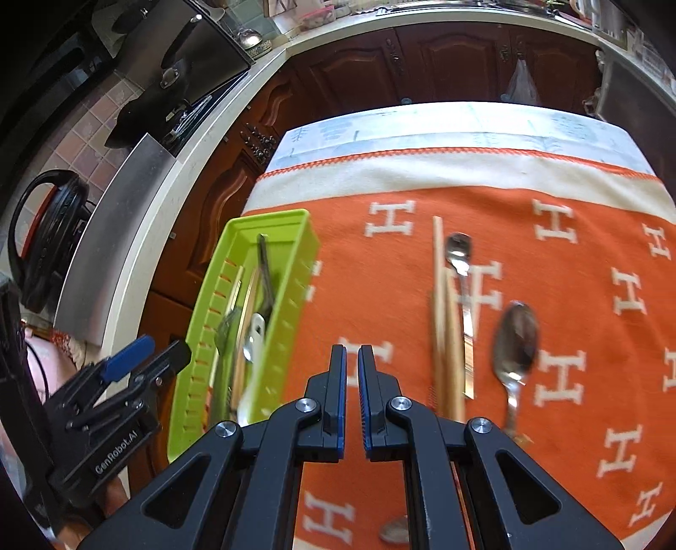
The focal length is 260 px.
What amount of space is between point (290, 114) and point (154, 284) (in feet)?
2.064

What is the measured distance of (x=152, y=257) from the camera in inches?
11.53

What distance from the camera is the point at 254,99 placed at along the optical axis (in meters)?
0.487

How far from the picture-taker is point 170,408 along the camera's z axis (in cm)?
32.2

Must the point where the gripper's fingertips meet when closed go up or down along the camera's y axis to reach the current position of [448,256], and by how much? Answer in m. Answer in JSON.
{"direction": "up", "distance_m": 0.068}

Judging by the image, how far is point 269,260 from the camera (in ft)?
0.970

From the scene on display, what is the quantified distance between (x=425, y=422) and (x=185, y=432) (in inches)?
11.24

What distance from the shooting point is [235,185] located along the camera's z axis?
1.588 ft

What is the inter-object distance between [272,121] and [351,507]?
0.793 meters

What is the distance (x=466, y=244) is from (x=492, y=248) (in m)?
0.027

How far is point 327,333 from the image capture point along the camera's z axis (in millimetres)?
238

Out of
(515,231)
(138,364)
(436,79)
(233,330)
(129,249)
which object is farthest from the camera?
(436,79)

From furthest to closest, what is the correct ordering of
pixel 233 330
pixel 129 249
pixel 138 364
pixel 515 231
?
1. pixel 129 249
2. pixel 233 330
3. pixel 515 231
4. pixel 138 364

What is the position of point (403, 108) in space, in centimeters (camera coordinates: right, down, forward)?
(8.8, -29.9, 34.2)

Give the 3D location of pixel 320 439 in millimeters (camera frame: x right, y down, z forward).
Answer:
(-9, 46, 70)

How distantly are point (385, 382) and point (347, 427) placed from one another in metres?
0.133

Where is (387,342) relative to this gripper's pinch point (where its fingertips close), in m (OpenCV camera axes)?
(0.031, 0.007, 0.086)

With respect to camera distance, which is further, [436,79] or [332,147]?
[436,79]

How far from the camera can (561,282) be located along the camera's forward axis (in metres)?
0.175

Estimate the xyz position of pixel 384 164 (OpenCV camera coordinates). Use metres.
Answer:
(0.042, -0.156, 0.291)

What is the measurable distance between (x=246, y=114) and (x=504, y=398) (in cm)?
69.1

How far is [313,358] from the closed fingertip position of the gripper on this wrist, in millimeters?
112

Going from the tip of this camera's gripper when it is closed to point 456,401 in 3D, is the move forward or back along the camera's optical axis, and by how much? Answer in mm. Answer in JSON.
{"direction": "forward", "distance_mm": 39}

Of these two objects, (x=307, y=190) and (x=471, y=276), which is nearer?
(x=471, y=276)

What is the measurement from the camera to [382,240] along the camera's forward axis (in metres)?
0.253

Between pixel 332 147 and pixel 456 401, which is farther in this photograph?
pixel 332 147

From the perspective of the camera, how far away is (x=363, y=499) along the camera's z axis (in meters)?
0.167
